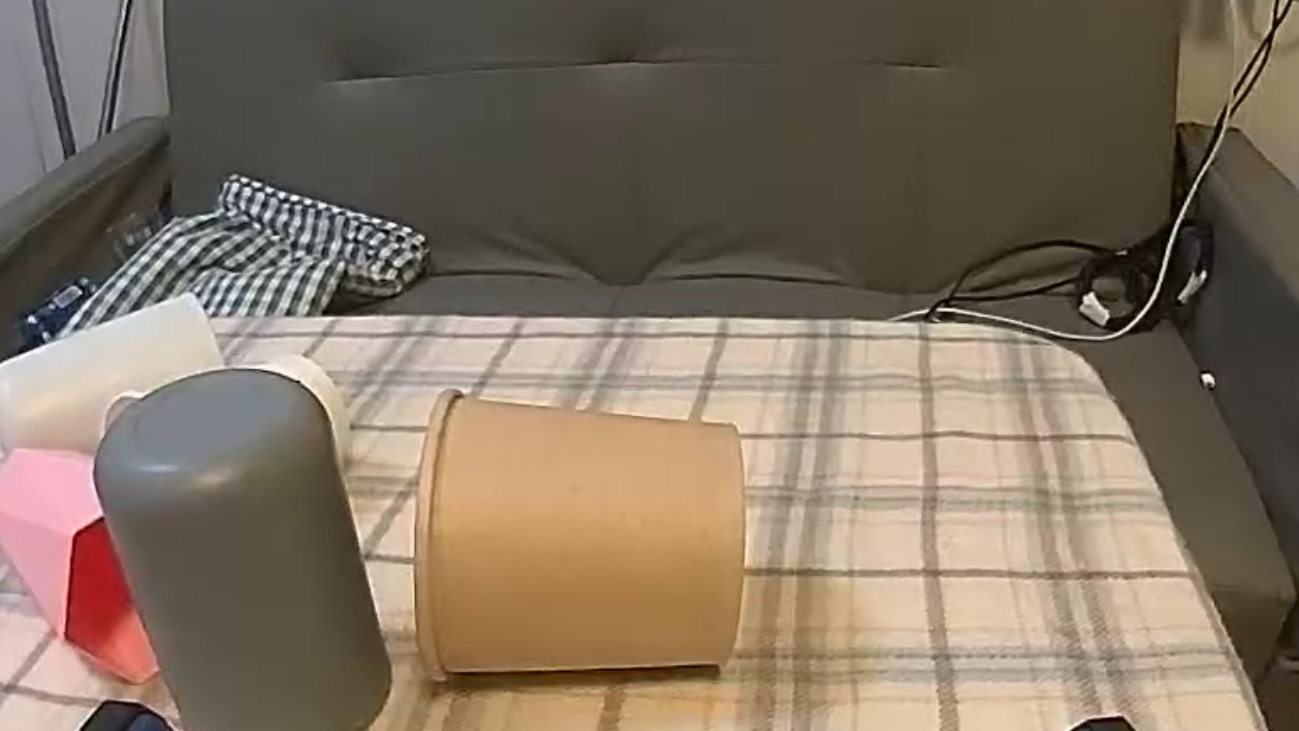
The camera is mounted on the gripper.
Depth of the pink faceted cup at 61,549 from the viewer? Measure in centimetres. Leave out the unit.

29.1

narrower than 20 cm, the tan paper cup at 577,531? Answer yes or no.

Yes.

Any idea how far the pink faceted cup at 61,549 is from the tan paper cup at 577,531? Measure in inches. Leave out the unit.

6.5

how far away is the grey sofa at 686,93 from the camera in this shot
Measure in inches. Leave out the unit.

40.9

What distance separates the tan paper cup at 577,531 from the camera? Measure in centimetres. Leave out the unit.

27.7

